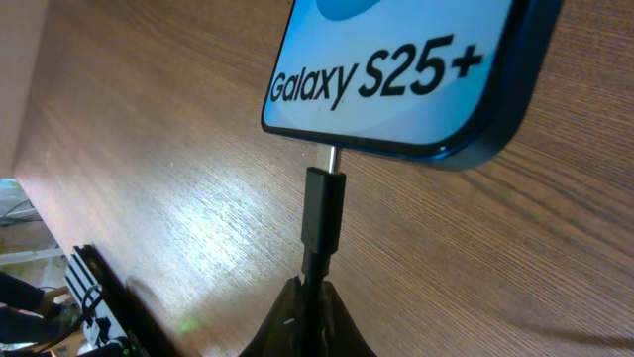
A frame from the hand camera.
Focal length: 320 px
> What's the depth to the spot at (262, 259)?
Roughly 30.2cm from the viewpoint.
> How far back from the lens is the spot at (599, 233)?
Maybe 17.7cm.
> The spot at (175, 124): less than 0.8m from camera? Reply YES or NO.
YES
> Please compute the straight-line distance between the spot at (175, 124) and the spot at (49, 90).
Straight line: 38.2cm.
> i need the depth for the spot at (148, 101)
Roughly 40.9cm.
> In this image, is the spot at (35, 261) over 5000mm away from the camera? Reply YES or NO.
NO
